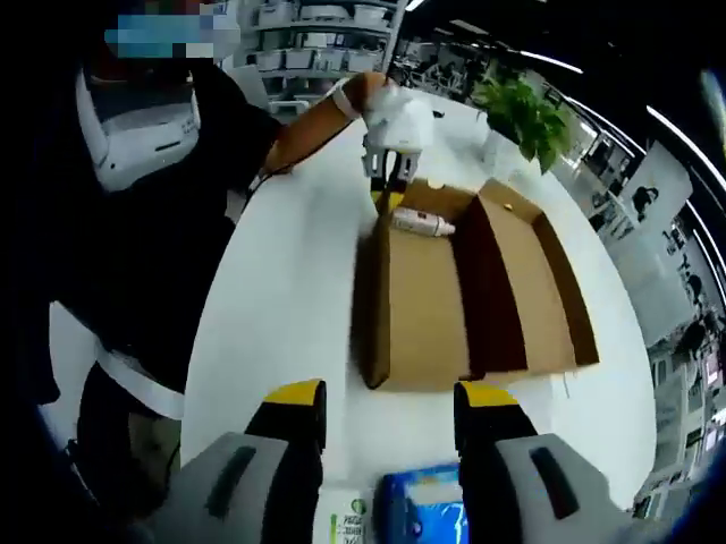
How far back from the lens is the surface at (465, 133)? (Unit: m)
0.870 m
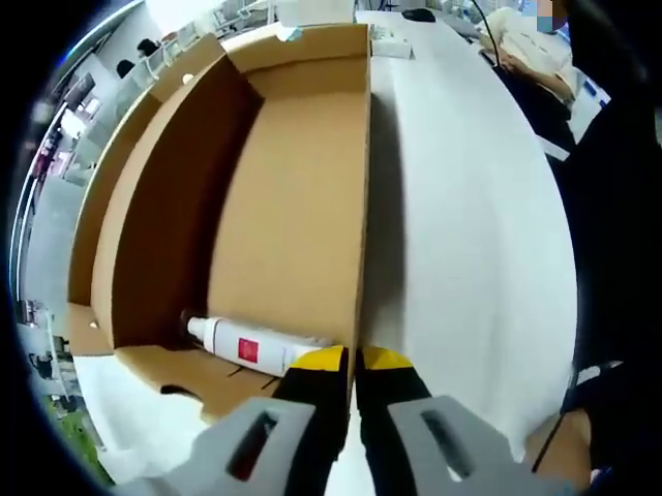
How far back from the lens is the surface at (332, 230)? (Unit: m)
0.168 m
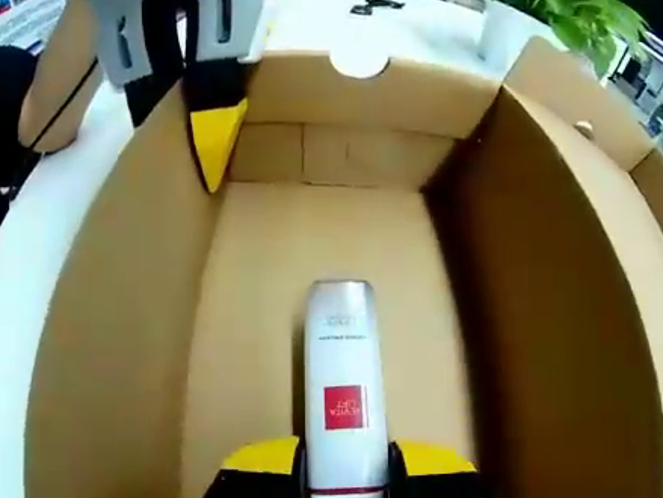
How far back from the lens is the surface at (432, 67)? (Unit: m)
0.134 m
